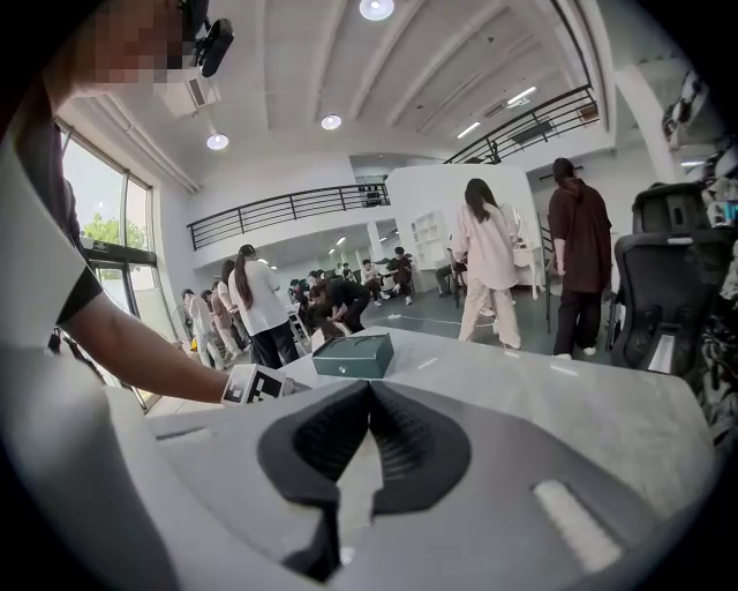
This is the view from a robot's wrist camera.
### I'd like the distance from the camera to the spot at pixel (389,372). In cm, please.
49.9 centimetres.

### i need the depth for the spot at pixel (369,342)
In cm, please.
58.0 centimetres.

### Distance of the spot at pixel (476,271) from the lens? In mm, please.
1323 millimetres.

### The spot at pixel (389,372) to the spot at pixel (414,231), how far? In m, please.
4.728 metres.

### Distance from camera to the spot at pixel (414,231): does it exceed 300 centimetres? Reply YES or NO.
YES.

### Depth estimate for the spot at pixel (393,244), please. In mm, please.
7106 millimetres.

